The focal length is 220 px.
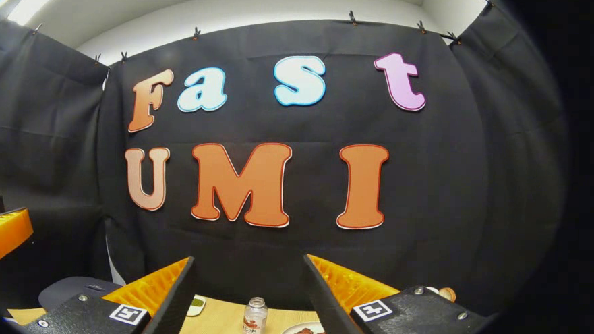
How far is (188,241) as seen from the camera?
72.9 centimetres

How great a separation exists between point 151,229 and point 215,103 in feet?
2.198

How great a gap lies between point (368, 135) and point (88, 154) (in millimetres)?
1305

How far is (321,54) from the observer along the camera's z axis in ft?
2.448

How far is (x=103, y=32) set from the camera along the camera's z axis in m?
0.928

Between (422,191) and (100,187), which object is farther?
(100,187)

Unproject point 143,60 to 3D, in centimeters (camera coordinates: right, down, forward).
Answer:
(-79.2, -67.3, 82.4)

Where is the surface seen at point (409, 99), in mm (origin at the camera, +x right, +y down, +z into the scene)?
(439, -274, 706)

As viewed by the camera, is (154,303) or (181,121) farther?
(181,121)

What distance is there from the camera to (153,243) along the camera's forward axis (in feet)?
2.444

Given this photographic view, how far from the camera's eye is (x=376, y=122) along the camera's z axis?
2.324 ft

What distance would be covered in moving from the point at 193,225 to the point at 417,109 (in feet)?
3.221

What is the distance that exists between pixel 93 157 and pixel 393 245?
144.5 cm

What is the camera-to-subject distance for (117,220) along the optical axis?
2.522 ft

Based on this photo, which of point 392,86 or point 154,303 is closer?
point 154,303

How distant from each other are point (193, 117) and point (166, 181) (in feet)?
1.036

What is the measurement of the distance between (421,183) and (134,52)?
1.608m

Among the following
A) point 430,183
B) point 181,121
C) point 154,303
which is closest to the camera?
point 154,303

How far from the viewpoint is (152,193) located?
0.756 metres

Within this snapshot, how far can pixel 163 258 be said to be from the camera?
736mm

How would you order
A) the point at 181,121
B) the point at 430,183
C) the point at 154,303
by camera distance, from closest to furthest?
the point at 154,303 → the point at 430,183 → the point at 181,121

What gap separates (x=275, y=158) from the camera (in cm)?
72.0

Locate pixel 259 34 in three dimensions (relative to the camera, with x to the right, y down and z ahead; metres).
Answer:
(-0.124, -0.657, 0.777)
